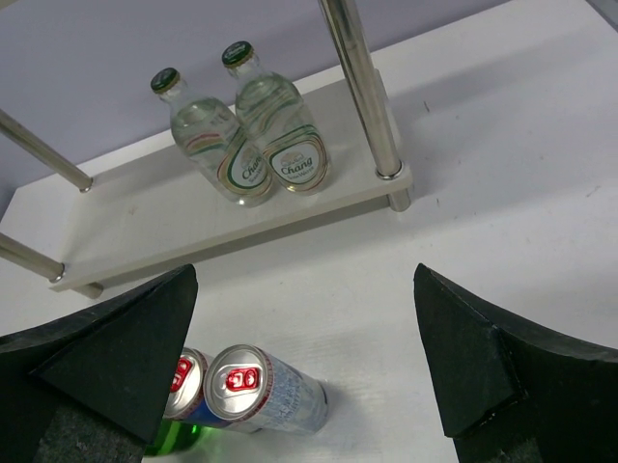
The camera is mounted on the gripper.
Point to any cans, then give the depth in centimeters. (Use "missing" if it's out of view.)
[252, 387], 26.0 cm
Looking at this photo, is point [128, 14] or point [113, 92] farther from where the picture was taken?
Point [113, 92].
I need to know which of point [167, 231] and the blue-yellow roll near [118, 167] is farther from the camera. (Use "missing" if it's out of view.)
missing
